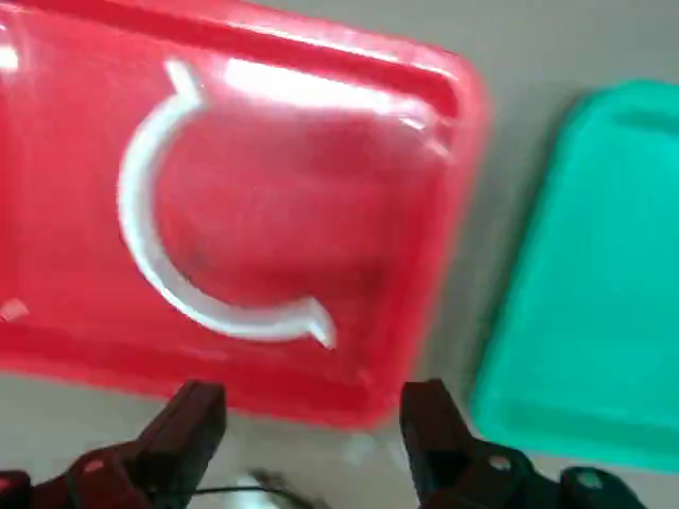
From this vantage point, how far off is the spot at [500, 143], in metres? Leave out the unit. 0.266
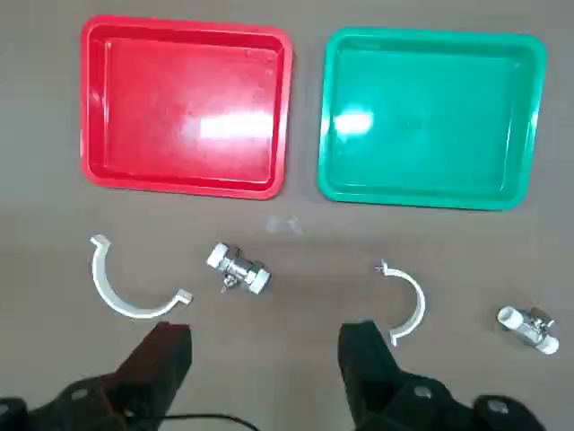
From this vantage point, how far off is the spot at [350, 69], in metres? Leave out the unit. 0.557
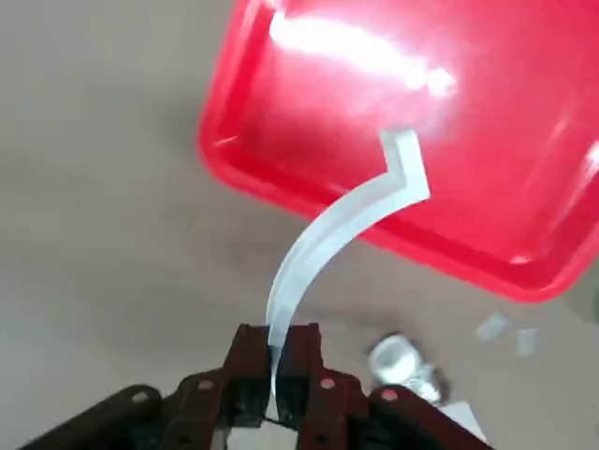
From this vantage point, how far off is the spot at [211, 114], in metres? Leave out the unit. 0.271
